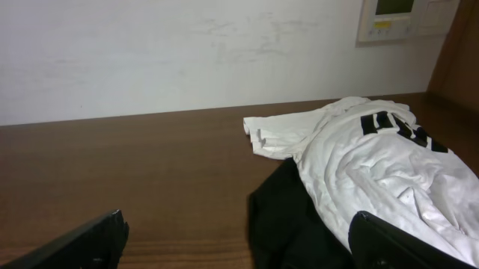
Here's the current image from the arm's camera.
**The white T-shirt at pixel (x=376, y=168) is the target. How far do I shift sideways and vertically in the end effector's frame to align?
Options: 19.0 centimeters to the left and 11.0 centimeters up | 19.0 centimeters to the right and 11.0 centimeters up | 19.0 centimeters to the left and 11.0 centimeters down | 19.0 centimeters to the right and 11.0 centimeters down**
19.0 centimeters to the right and 11.0 centimeters down

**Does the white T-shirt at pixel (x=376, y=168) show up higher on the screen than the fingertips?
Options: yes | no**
yes

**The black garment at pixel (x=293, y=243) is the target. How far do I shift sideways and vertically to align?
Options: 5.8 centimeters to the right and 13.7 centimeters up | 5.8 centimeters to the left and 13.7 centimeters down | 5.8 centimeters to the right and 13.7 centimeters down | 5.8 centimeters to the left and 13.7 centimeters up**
5.8 centimeters to the right and 13.7 centimeters down

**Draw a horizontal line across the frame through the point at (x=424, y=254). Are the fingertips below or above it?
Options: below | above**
above

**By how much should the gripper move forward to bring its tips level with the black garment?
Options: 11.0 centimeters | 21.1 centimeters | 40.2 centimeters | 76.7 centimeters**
11.0 centimeters

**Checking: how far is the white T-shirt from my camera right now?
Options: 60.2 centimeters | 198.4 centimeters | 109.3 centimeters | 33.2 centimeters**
33.2 centimeters

